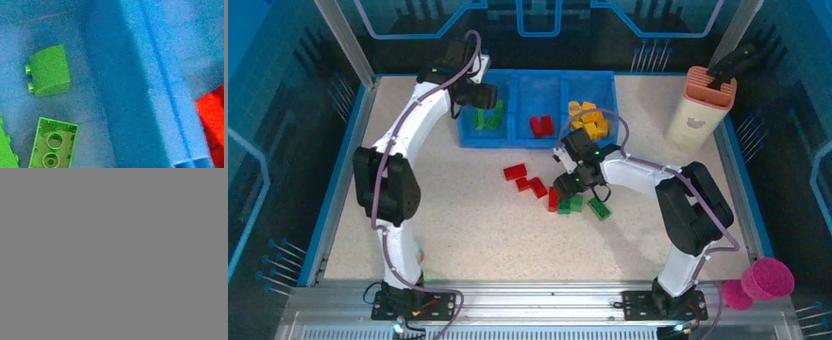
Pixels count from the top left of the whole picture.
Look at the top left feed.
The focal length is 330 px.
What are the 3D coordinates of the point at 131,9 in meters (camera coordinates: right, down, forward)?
(0.010, -0.041, 0.197)

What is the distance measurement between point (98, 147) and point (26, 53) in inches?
4.08

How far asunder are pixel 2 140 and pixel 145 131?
106 mm

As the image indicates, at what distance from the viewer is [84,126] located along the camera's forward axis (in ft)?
0.92

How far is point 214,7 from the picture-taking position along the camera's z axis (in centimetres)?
33.7

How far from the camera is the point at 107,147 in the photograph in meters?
0.28

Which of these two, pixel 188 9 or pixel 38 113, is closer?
pixel 38 113

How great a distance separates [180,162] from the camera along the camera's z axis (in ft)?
0.58

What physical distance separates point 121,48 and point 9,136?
0.402 feet

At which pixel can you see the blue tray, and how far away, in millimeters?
(113, 93), 249 millimeters

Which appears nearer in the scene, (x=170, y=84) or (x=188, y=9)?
(x=170, y=84)

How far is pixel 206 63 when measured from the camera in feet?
1.05

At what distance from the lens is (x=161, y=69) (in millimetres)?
189

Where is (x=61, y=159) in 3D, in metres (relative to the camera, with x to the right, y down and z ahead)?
(-0.039, 0.060, 0.255)

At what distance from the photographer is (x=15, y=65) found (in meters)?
0.28

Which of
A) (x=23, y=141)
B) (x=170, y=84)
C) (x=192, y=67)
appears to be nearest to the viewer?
(x=170, y=84)

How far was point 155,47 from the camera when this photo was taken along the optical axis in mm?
192

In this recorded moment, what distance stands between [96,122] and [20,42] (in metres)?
0.10
